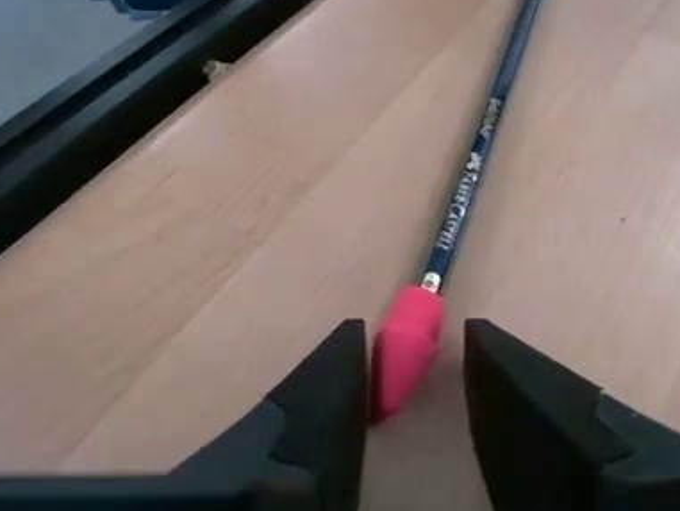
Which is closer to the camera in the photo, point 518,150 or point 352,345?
point 352,345

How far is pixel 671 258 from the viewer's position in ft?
0.384

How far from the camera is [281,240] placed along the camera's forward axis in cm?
12.0

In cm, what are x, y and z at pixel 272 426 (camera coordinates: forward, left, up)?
(6.7, 0.8, -1.9)

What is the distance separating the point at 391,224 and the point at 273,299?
3.1 cm

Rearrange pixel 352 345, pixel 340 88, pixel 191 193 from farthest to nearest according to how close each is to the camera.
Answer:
1. pixel 340 88
2. pixel 191 193
3. pixel 352 345

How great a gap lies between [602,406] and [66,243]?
10.3 centimetres

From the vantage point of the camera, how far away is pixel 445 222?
121mm

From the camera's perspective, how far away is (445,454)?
0.095 metres

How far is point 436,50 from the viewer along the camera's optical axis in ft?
0.520

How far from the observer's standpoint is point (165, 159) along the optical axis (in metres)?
0.133

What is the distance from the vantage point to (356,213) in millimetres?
125

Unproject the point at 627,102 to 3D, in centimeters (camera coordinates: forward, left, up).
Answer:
(14.4, -7.4, 3.9)

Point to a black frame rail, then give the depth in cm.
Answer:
(68, 129), 14.0 cm

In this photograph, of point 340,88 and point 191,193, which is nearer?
point 191,193

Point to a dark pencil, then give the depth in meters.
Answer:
[488, 129], 0.136 meters

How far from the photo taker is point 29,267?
11.7 centimetres

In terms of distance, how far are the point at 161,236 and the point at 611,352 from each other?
91mm

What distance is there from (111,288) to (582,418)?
0.087 m

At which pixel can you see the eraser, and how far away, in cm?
(402, 361), 9.9 cm
